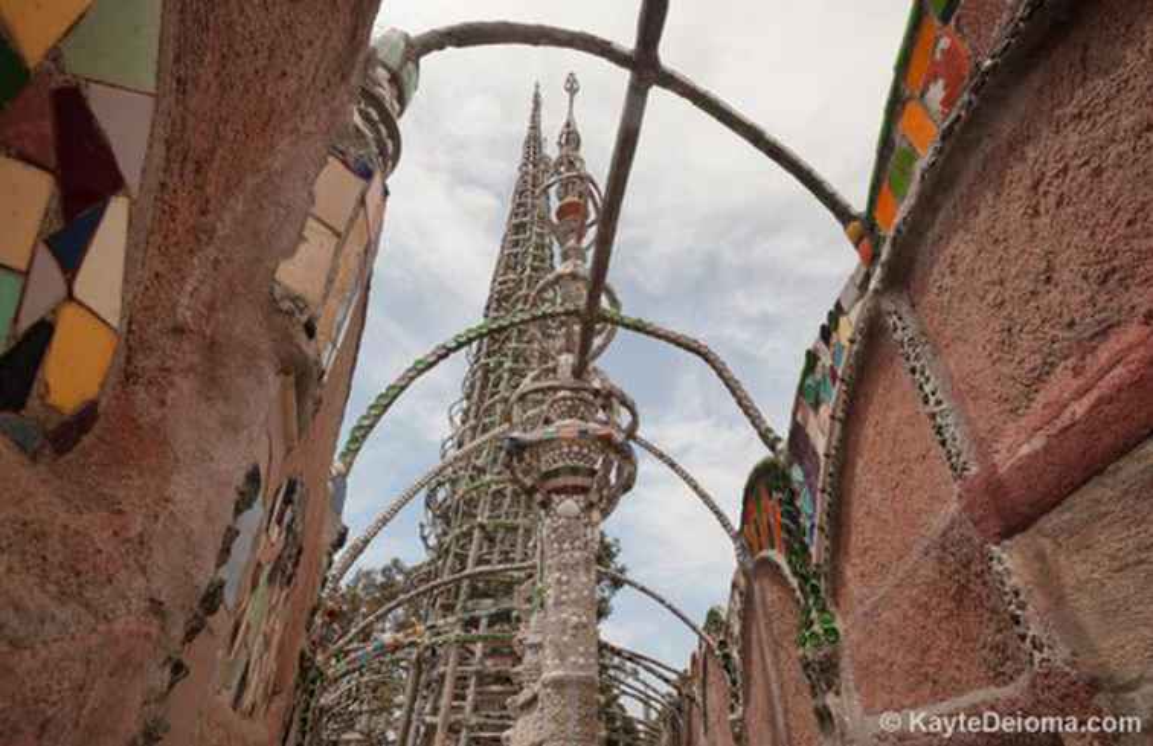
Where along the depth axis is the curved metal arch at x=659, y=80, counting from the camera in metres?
About 3.01 meters from the camera.
